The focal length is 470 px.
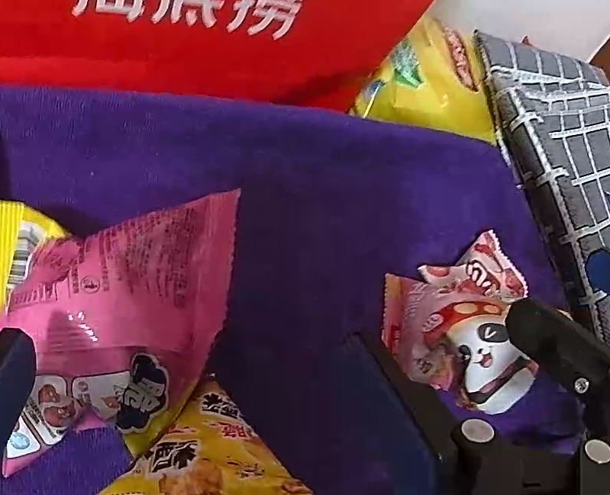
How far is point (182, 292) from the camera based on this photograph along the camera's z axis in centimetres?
14.9

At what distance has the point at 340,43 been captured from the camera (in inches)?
8.15

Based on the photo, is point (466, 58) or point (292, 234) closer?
point (292, 234)

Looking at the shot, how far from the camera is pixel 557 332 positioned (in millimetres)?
136

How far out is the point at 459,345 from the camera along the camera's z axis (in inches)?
7.45

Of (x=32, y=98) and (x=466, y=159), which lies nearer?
(x=32, y=98)

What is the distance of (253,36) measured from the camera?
0.191 metres

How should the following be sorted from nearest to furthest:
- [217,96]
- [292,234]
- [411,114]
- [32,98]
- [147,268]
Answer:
[147,268] < [32,98] < [217,96] < [292,234] < [411,114]

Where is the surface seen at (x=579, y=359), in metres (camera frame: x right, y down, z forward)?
(0.088, 0.035, 0.126)

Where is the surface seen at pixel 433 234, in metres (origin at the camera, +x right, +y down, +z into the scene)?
(0.079, -0.007, 0.280)

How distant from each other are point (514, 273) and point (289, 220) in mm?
152

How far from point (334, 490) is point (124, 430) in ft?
0.354

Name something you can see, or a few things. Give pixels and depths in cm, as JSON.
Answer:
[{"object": "yellow snack packet", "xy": [198, 483], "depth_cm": 11.4}, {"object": "purple cloth", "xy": [312, 200], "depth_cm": 25.2}, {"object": "pink packet", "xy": [121, 292], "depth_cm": 13.1}]

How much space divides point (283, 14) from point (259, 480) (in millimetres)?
175

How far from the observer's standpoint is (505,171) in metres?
0.302

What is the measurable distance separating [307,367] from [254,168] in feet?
0.341

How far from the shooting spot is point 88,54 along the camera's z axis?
17.4cm

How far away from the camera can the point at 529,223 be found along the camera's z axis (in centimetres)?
28.9
